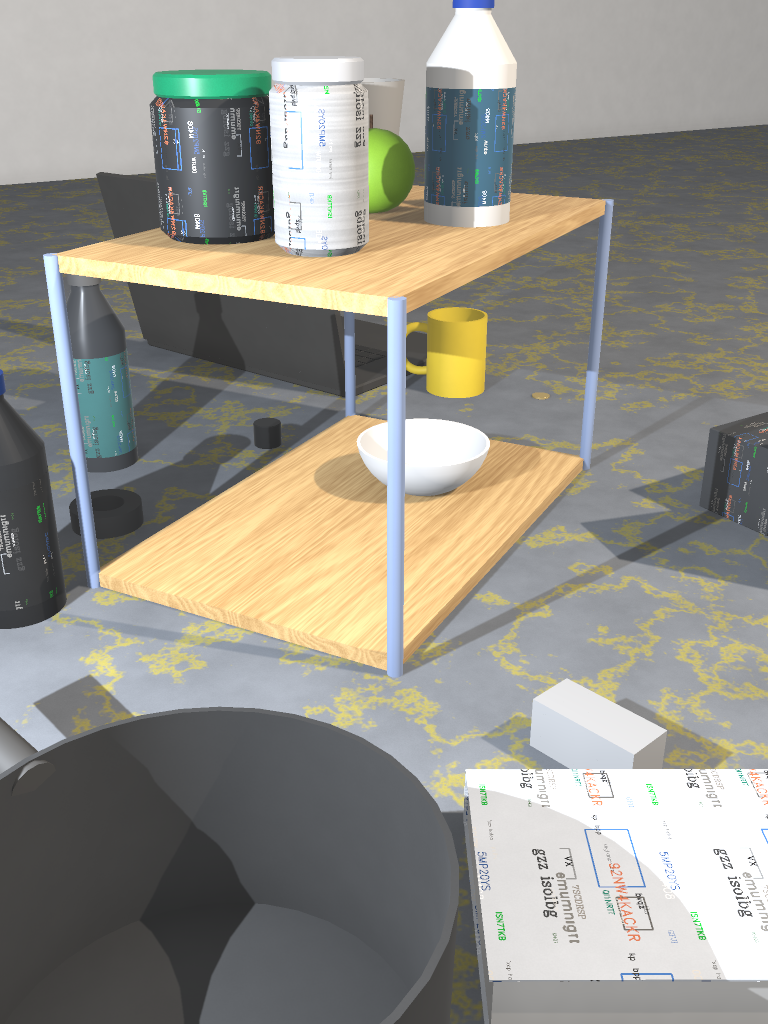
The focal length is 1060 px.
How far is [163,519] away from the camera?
92.0 centimetres

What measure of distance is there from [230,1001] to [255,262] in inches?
17.18

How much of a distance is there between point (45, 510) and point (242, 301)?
55.5 cm

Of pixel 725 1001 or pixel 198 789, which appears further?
pixel 198 789

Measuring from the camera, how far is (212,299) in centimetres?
127.0

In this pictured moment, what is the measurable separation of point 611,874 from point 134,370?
0.977 m

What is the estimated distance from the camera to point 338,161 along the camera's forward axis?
67.2 centimetres

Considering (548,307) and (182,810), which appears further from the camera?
(548,307)

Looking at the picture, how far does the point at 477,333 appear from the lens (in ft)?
3.899

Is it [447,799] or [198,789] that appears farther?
[447,799]

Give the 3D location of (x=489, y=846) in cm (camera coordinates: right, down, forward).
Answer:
(5.1, 16.0, 50.8)

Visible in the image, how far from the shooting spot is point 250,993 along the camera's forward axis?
46.9 cm

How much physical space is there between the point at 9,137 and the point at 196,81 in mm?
2291

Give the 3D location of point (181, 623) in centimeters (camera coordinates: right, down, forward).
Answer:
(-14.6, 8.0, 76.3)

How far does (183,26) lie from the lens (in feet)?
9.386

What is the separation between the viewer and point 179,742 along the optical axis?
1.566ft

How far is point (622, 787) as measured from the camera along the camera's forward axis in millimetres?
547

